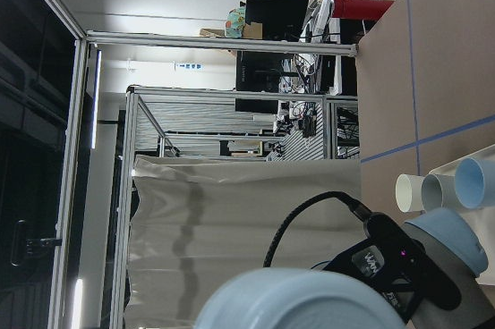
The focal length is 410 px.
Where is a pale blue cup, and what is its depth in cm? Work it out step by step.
Location: (484, 182)
Endpoints: (493, 161), (493, 205)
Size in pixels = 205 - 161 = 44 px
True size ~ 6.5 cm
Distance from the camera = focal length * true size / size in pixels = 410 * 6.5 / 44 = 60.6 cm
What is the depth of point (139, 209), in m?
1.86
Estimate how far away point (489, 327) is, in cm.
35.3
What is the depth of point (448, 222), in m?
0.42
